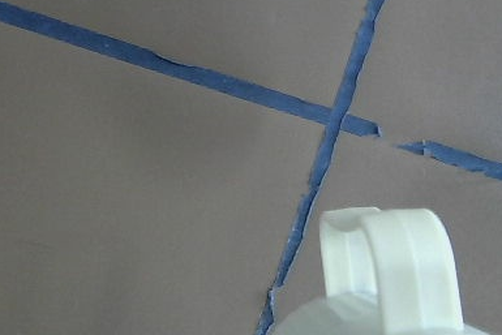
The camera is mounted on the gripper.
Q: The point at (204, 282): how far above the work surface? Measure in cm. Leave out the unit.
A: 0.0
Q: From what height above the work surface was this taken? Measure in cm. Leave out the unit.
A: 32.8
